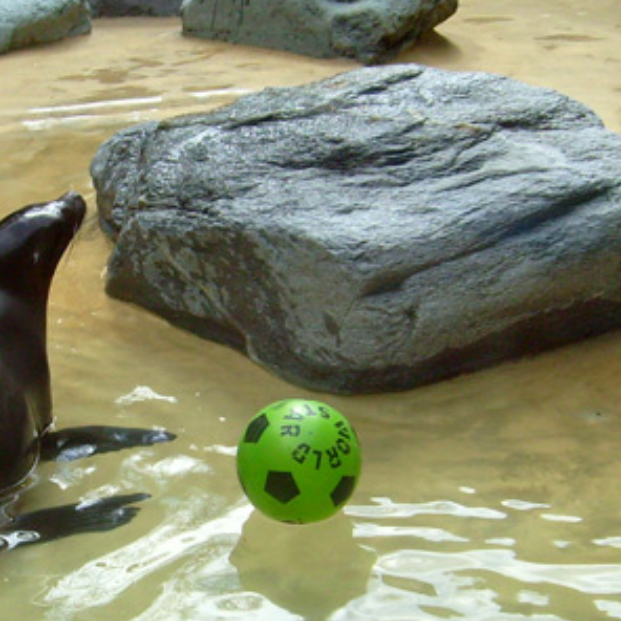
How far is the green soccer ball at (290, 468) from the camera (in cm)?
304.9
